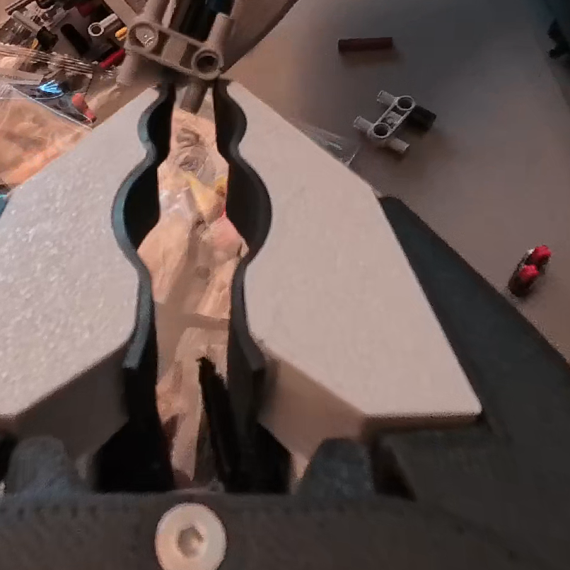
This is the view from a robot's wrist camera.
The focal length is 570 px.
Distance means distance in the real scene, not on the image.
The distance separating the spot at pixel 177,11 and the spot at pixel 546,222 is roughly 6 in.
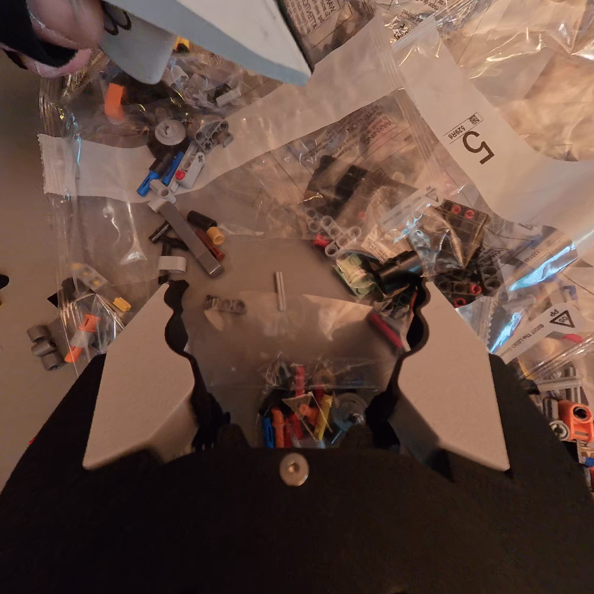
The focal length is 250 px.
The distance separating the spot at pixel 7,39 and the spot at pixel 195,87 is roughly 4 in.
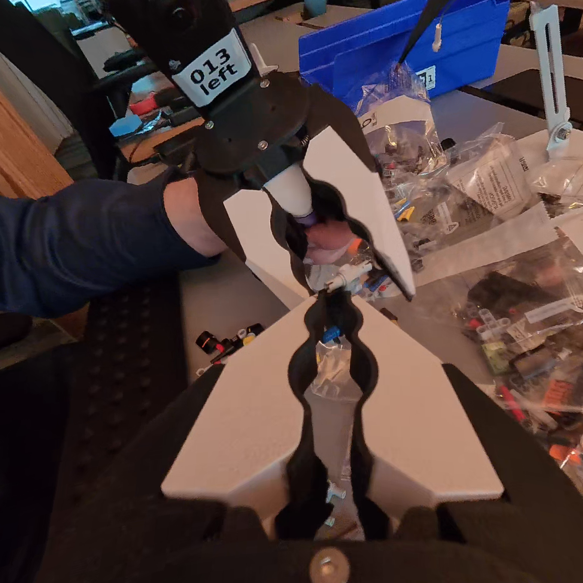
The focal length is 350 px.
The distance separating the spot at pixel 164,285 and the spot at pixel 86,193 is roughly 4 in.
